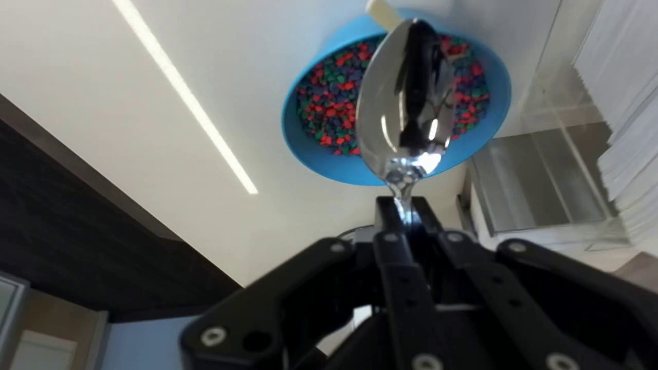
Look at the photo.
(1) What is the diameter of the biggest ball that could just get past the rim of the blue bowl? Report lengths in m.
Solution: 0.16 meters
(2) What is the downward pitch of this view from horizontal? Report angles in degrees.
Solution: 33 degrees
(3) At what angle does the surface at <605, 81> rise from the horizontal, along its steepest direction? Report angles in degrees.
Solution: 86 degrees
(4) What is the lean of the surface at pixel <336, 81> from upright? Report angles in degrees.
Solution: 67 degrees
